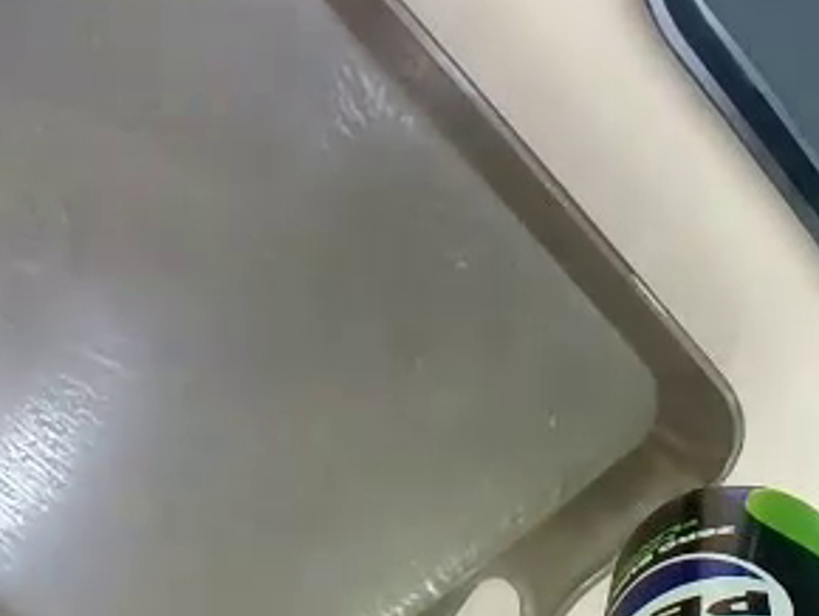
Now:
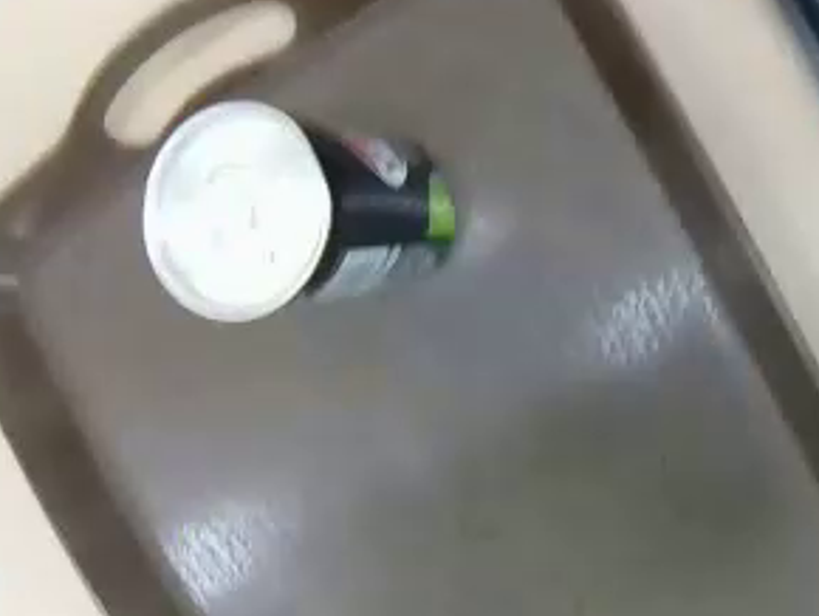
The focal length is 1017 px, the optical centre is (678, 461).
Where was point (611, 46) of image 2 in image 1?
out of view
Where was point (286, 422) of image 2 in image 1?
out of view
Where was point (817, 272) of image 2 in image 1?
out of view
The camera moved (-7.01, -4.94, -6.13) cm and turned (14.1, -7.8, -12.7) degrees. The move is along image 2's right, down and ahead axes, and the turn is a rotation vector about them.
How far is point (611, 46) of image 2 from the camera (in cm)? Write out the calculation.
In image 1: out of view, so can't triangulate
Estimated depth ≈ 32.0 cm
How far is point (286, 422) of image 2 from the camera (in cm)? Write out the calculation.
In image 1: out of view, so can't triangulate
Estimated depth ≈ 35.9 cm
